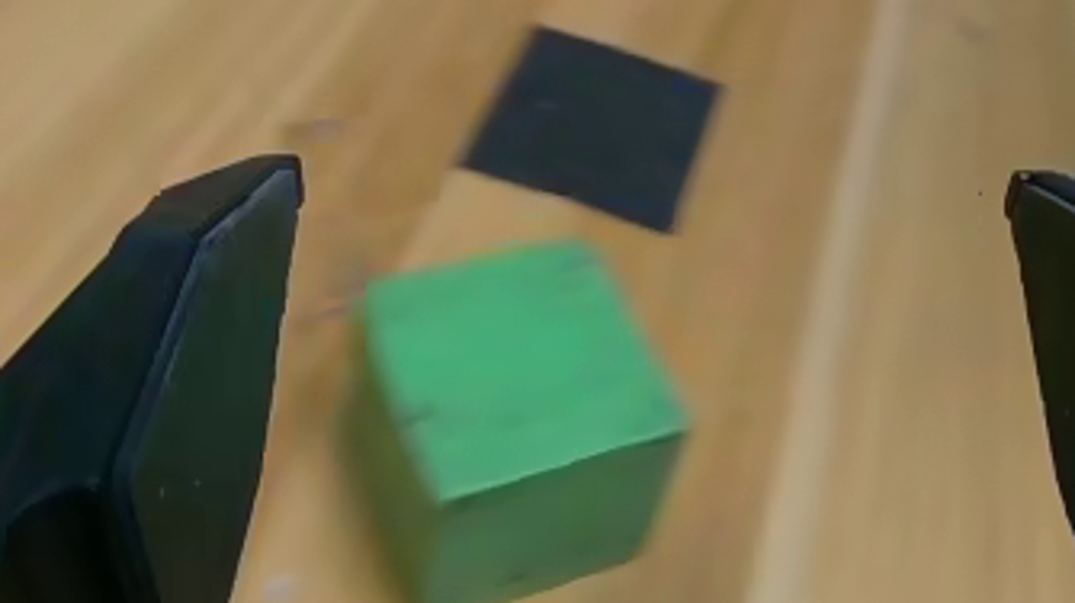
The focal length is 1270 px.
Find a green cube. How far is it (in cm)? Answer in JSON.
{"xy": [518, 424], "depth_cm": 17.7}
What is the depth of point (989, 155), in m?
0.296
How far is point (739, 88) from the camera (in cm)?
30.0
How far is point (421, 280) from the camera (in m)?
0.193
